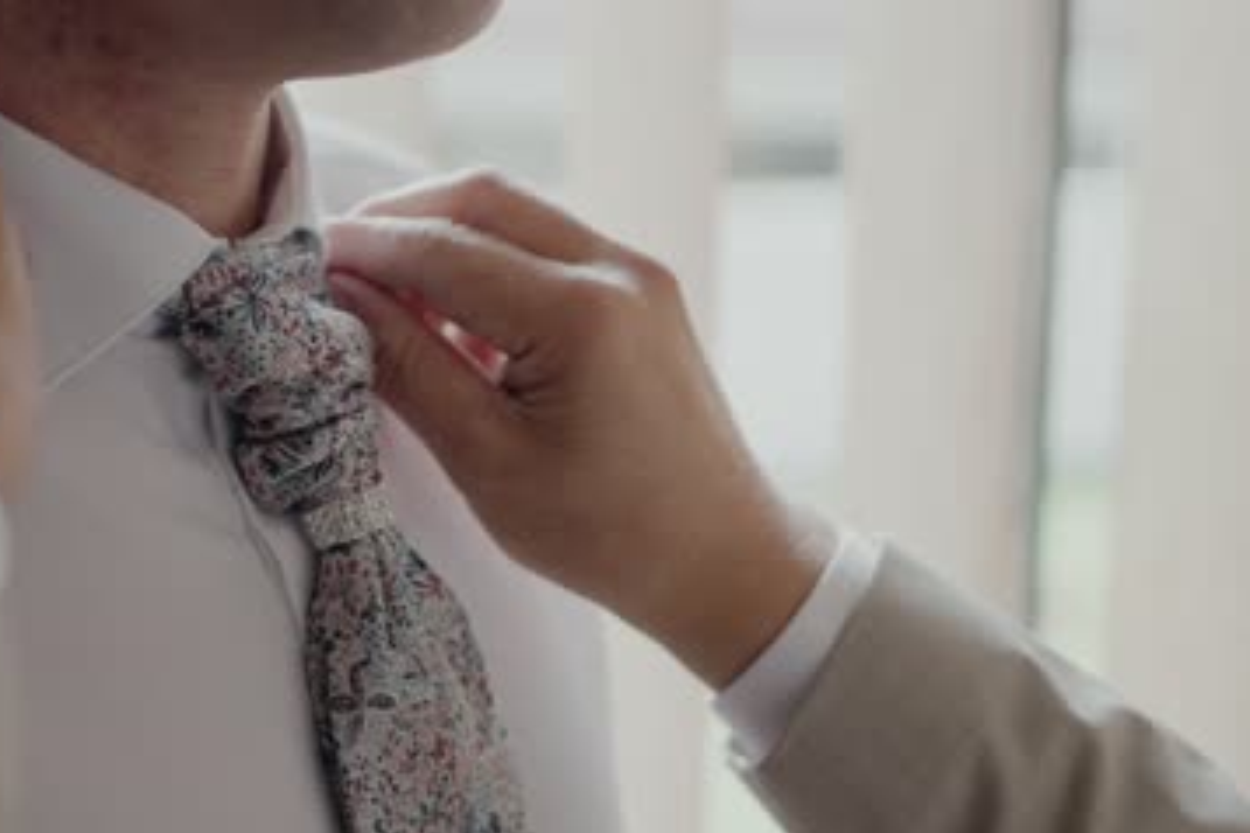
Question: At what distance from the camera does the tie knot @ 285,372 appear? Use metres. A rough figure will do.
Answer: 0.88

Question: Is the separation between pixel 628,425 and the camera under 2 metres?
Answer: Yes.

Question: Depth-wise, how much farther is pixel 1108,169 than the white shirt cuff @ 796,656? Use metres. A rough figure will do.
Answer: 0.25

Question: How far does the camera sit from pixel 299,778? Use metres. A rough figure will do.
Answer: 0.89

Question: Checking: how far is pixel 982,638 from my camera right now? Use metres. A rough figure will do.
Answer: 0.99

